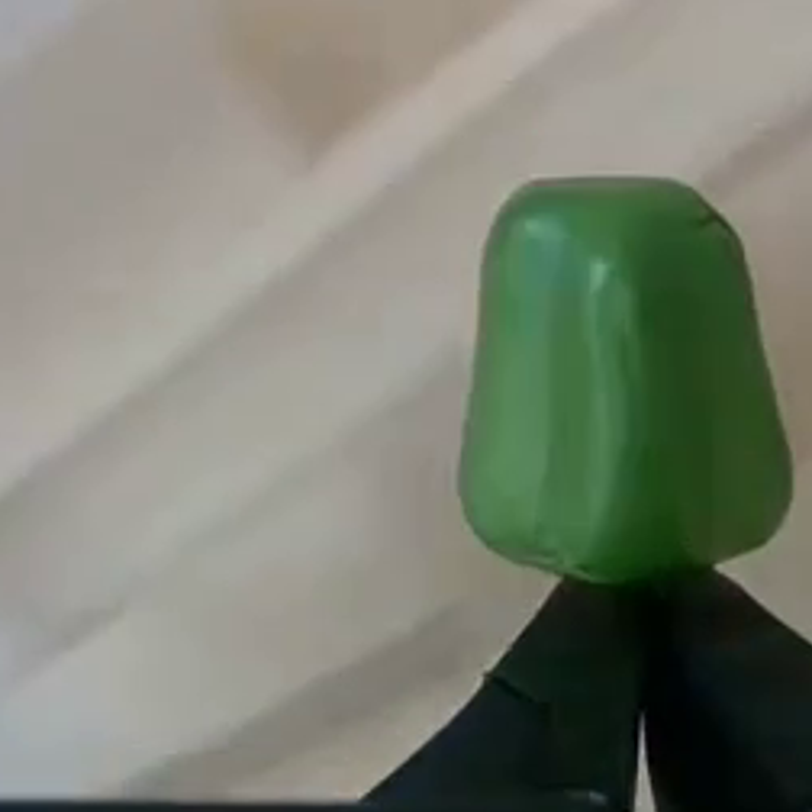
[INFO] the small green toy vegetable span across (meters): 0.027
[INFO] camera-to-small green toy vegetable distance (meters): 0.087
